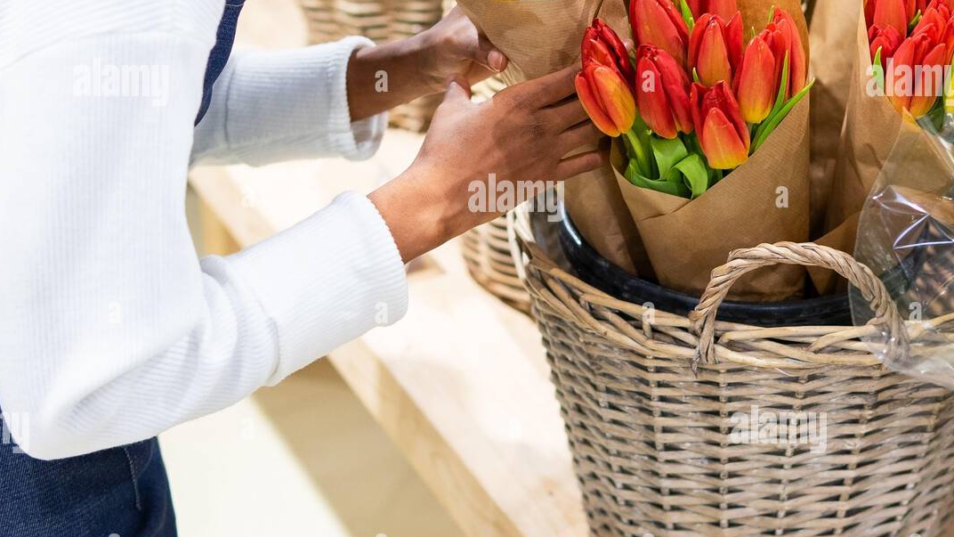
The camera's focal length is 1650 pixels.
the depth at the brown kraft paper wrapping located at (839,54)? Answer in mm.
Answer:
1434 mm
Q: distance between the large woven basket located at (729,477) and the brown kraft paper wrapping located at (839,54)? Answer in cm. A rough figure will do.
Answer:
38 cm
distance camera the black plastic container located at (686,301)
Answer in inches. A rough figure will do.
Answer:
53 in
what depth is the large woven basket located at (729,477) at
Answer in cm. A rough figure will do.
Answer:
141 cm
